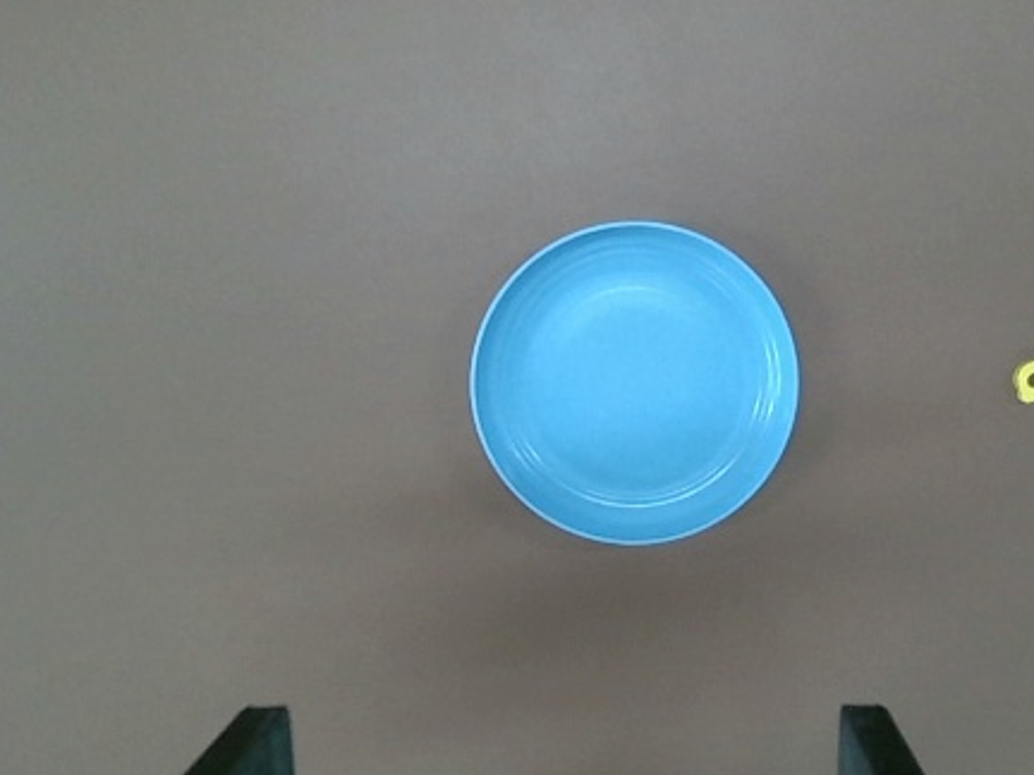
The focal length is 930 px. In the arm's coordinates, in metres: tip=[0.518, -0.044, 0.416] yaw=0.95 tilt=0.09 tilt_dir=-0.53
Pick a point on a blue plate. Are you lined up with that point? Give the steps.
Blue plate: at (635, 383)
Spot straight below the gripper: (605, 359)
Error right in the picture: about 0.018 m
Error up in the picture: about -0.015 m
Picture right, in the arm's axes = (cos(yaw), sin(yaw)) = (cos(0.95), sin(0.95)) = (0.582, 0.813)
Picture up, in the arm's axes = (-sin(yaw), cos(yaw)) = (-0.813, 0.582)
Move = error right * picture right + error up * picture up = 0.018 * (0.582, 0.813) + (-0.015) * (-0.813, 0.582) = (0.023, 0.006) m
New position = tip + move = (0.518, -0.044) + (0.023, 0.006) = (0.541, -0.038) m
Distance to move = sqrt(0.023^2 + 0.006^2) = 0.024 m
Lined up (within 0.02 m)? 0.024 >= 0.02, so no
